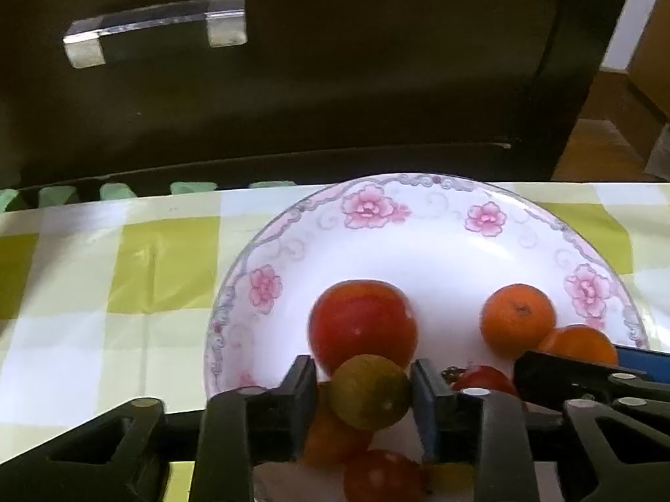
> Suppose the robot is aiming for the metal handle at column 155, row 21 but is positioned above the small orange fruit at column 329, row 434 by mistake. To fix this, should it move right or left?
left
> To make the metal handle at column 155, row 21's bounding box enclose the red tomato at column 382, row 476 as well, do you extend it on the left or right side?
right
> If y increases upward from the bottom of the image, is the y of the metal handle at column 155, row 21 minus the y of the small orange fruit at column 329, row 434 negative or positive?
positive
